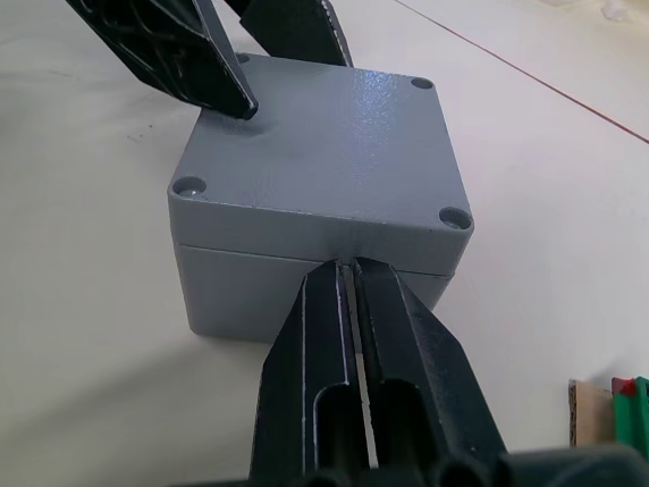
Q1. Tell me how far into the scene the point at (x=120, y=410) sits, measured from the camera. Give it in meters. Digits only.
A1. 0.110

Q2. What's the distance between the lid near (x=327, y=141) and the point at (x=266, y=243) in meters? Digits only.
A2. 0.032

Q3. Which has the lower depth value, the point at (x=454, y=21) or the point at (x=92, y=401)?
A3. point at (x=92, y=401)

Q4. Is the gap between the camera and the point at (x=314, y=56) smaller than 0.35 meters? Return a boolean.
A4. true

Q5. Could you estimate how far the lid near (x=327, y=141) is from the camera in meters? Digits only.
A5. 0.113

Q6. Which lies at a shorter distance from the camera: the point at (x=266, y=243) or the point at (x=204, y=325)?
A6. point at (x=266, y=243)

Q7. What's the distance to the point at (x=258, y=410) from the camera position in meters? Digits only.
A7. 0.066

